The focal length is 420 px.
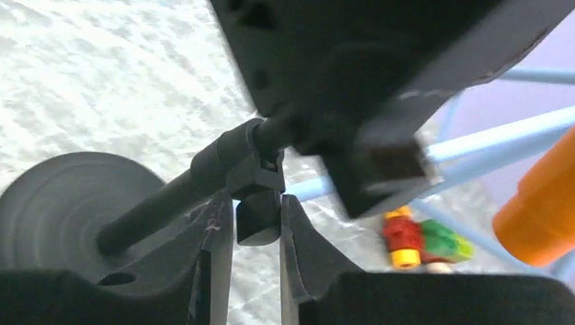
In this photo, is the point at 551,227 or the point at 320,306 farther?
the point at 551,227

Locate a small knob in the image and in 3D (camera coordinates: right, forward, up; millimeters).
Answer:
(257,222), at (-10, 138, -20)

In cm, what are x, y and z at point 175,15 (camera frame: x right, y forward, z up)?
(-9.9, 35.8, 12.9)

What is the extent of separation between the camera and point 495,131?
0.923 ft

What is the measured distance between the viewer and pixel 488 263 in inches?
23.28

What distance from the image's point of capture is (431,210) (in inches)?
16.00

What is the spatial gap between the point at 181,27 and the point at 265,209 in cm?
27.1

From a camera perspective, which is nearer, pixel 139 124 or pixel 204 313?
pixel 204 313

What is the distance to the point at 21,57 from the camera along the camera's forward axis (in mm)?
248

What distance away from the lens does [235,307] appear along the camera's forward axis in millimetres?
285

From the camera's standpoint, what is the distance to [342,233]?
397 mm

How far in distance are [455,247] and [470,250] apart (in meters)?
0.03

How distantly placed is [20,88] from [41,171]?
0.06 meters

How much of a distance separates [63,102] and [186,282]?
230 millimetres

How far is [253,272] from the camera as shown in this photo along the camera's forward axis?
1.003ft

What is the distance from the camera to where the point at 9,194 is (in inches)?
7.87

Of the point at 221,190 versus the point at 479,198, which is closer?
the point at 221,190

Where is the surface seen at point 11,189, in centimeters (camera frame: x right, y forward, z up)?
(-13.8, 20.1, -1.4)
